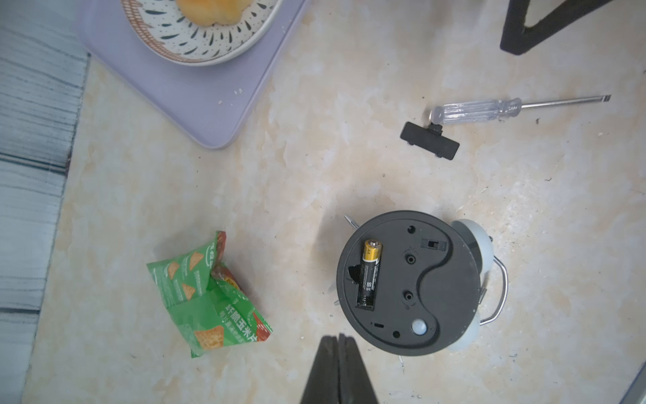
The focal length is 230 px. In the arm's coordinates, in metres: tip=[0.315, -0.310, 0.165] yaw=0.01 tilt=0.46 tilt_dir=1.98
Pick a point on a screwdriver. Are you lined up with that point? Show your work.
Screwdriver: pixel (476, 111)
Spot straight below the gripper: (352, 270)
Error right in the picture ≈ 0.110 m
Error up in the picture ≈ 0.133 m
Picture right, in the arm's axes = (cos(yaw), sin(yaw)) = (cos(0.01), sin(0.01)) = (1.000, 0.010)
Picture up, in the arm's axes = (-sin(yaw), cos(yaw)) = (-0.010, 1.000)
Move = error right · picture right + error up · picture up = 0.110 · (1.000, 0.010) + 0.133 · (-0.010, 1.000) = (0.109, 0.134) m
New position = tip + move = (0.315, -0.310) + (0.109, 0.134) = (0.424, -0.176) m
Distance to move = √(0.109² + 0.134²) = 0.173 m
Lined up (within 0.02 m)? 0.173 ≥ 0.02, so no
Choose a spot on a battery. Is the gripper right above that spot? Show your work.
Battery: pixel (373, 247)
Spot straight below the gripper: (352, 270)
Error right in the picture ≈ 0.018 m
Error up in the picture ≈ 0.021 m
Picture right, in the arm's axes = (cos(yaw), sin(yaw)) = (cos(0.01), sin(0.01)) = (1.000, 0.010)
Picture up, in the arm's axes = (-sin(yaw), cos(yaw)) = (-0.010, 1.000)
Move = error right · picture right + error up · picture up = 0.018 · (1.000, 0.010) + 0.021 · (-0.010, 1.000) = (0.018, 0.021) m
New position = tip + move = (0.315, -0.310) + (0.018, 0.021) = (0.333, -0.289) m
Distance to move = √(0.018² + 0.021²) = 0.028 m
Lined up (within 0.02 m)? 0.028 ≥ 0.02, so no
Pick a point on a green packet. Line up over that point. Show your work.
Green packet: pixel (216, 317)
Spot straight below the gripper: (352, 270)
Error right in the picture ≈ -0.128 m
Error up in the picture ≈ -0.047 m
Picture right, in the arm's axes = (cos(yaw), sin(yaw)) = (cos(0.01), sin(0.01)) = (1.000, 0.010)
Picture up, in the arm's axes = (-sin(yaw), cos(yaw)) = (-0.010, 1.000)
Move = error right · picture right + error up · picture up = -0.128 · (1.000, 0.010) + (-0.047) · (-0.010, 1.000) = (-0.128, -0.048) m
New position = tip + move = (0.315, -0.310) + (-0.128, -0.048) = (0.187, -0.358) m
Distance to move = √((-0.128)² + (-0.048)²) = 0.137 m
Already lined up (within 0.02 m)? 0.137 ≥ 0.02, so no
